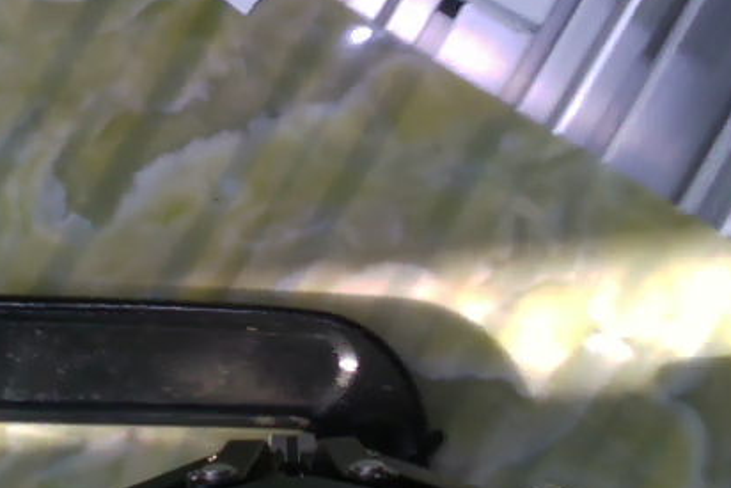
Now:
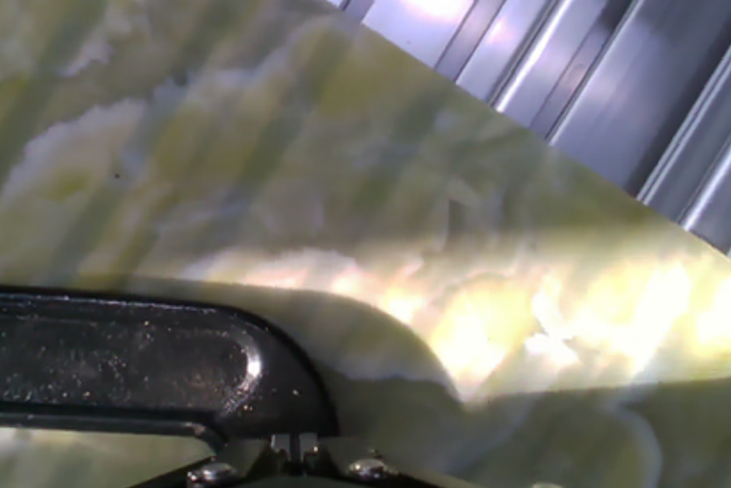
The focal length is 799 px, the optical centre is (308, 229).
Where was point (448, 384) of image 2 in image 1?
[517, 380]
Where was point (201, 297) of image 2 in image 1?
[296, 304]
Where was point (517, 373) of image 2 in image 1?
[578, 369]
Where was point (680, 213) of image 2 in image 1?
[719, 221]
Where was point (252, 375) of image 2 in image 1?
[348, 372]
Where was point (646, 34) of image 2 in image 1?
[685, 62]
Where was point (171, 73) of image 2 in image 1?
[264, 107]
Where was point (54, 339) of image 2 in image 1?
[168, 348]
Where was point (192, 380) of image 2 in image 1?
[292, 379]
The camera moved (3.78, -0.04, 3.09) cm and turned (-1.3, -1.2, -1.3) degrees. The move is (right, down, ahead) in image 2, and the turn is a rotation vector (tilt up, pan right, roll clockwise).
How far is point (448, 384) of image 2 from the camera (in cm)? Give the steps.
Match in image 1: (517, 380)
Lens distortion: small
Without the rotation = (517, 380) rotated by (1.3, 1.2, 1.3) degrees = (531, 367)
Disparity in x = 531 - 448 = 83 px
Pixels from centre = 531 - 308 = 223 px
Depth = (focal length * move right - pixels from centre * move ahead) / disparity = (799 * 3.78 - 223 * 3.09) / 83 = (3020.22 - 689.07) / 83 = 2331.15 / 83 = 28.1 cm
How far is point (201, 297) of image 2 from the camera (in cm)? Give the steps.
Match in image 1: (296, 304)
Lens distortion: small
Without the rotation = (296, 304) rotated by (1.3, 1.2, 1.3) degrees = (311, 286)
Disparity in x = 311 - 201 = 110 px
Pixels from centre = 311 - 308 = 3 px
Depth = (focal length * move right - pixels from centre * move ahead) / disparity = (799 * 3.78 - 3 * 3.09) / 110 = (3020.22 - 9.27) / 110 = 3010.95 / 110 = 27.4 cm
